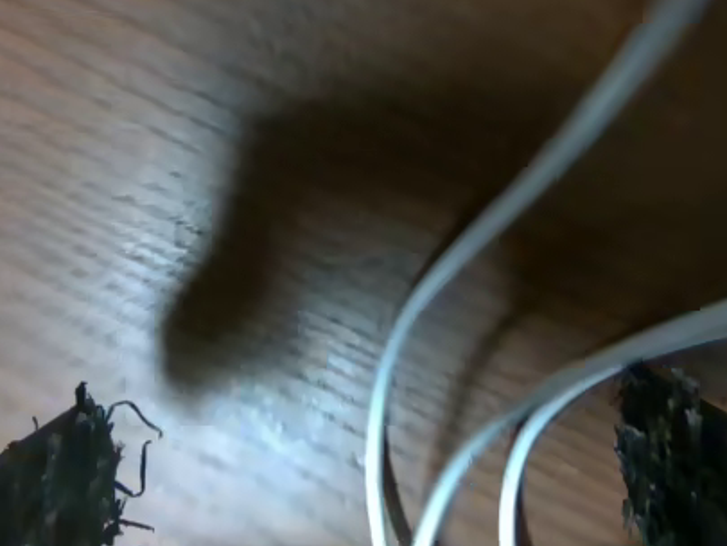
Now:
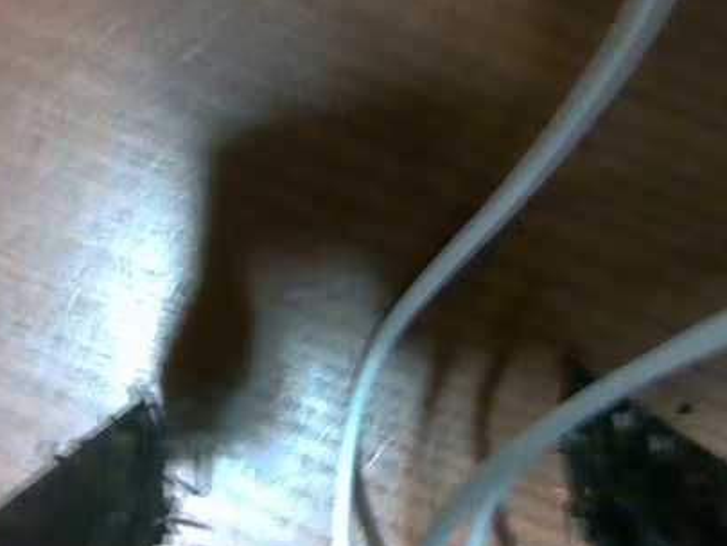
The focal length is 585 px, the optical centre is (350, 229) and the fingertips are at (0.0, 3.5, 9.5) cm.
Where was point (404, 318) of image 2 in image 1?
[432, 289]
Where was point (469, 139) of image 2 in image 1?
[503, 124]
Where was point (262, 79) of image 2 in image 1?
[313, 57]
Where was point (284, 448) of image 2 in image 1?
[310, 405]
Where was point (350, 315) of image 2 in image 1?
[382, 282]
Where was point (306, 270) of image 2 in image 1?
[342, 236]
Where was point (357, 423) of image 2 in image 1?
[381, 387]
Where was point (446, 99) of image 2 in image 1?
[485, 84]
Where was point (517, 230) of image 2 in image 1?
[544, 213]
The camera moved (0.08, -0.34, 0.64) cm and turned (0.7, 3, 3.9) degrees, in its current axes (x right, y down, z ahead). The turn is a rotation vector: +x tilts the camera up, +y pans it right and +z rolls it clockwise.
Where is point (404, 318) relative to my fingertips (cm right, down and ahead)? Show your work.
Same point in image 1: (432, 289)
Lens distortion: small
Corrected for the turn = (432, 289) rotated by (-0.7, -3, -3.9) degrees = (405, 291)
Parallax in y = 291 - 318 = -27 px
Pixels from centre = 291 - 229 = 62 px
Depth = (focal length × move down - pixels from centre × move ahead) / parallax = (585 × (-0.34) - 62 × 0.64) / (-27) = (-198.9 - 39.68) / (-27) = -238.58 / (-27) = 8.8 cm
Right of the camera = (x - centre x) × depth / focal length = (404 - 350) × 8.8 / 585 = 0.8 cm
Down from the camera = (y - centre y) × depth / focal length = (318 - 229) × 8.8 / 585 = 1.3 cm
From the fingertips = (right, down, depth) - fingertips = (0.8, 1.3, 8.8) - (0.0, 3.5, 9.5) = (0.8, -2.2, -0.7) cm
Is that point where the fingertips would close? no
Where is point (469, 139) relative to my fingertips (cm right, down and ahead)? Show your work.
Same point in image 1: (503, 124)
Lens distortion: small, but there's too little parallax to triangulate reliably
Depth by eye ≈ 8.4 cm
Right of the camera = (x - centre x) × depth / focal length = (469 - 350) × 8.4 / 585 = 1.7 cm
Down from the camera = (y - centre y) × depth / focal length = (139 - 229) × 8.4 / 585 = -1.3 cm
From the fingertips = (right, down, depth) - fingertips = (1.7, -1.3, 8.4) - (0.0, 3.5, 9.5) = (1.7, -4.8, -1.1) cm
Is that point where the fingertips would close? no
